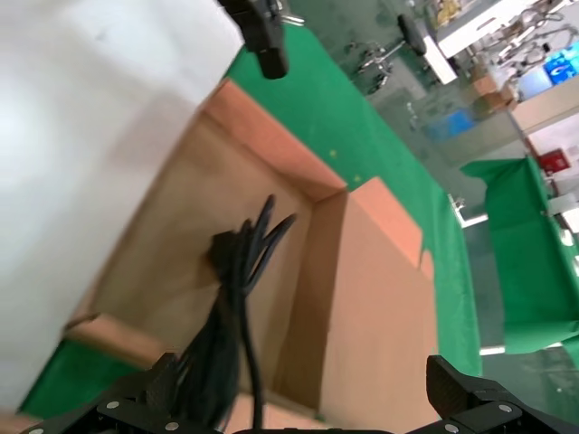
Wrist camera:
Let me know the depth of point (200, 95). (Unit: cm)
36.7 centimeters
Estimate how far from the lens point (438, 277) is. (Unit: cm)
60.1 centimeters
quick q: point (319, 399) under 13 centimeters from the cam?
no
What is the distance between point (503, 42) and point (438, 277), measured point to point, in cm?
530.1 centimeters
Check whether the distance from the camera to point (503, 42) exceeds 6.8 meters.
no
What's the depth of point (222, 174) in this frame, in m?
0.347 meters
